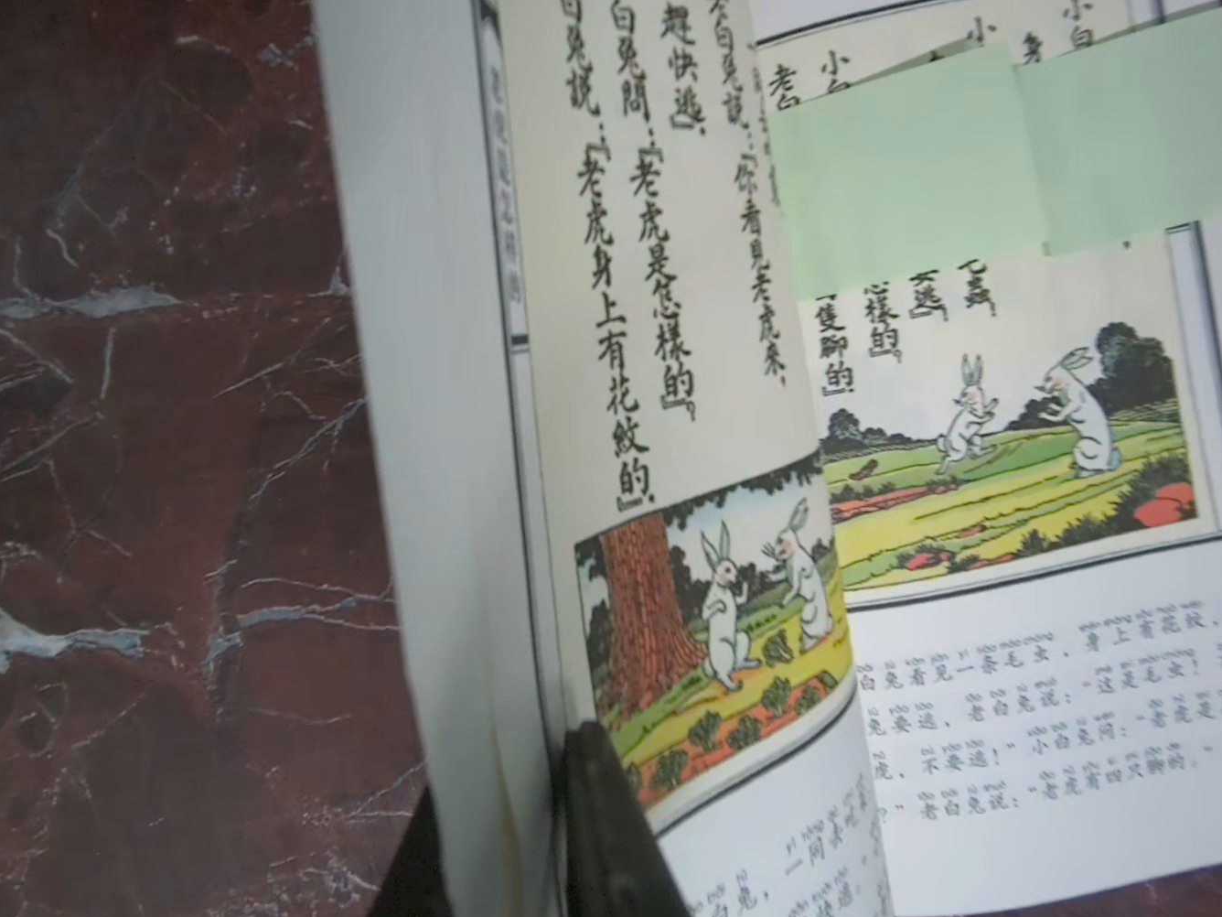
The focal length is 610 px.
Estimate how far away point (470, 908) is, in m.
0.07
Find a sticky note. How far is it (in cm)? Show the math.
Position in the image: (905, 178)
Edge pixels: (881, 76), (925, 266)
Apparent size = √((925 − 881)² + (266 − 76)²) = 195 px
Physical size ≈ 5.5 cm
Depth = focal length × physical size / apparent size = 610 × 5.5 / 195 = 17.2 cm
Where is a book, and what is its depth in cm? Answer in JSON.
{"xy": [894, 541], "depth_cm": 18.4}
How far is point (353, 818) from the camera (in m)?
0.20
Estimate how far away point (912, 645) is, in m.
0.18
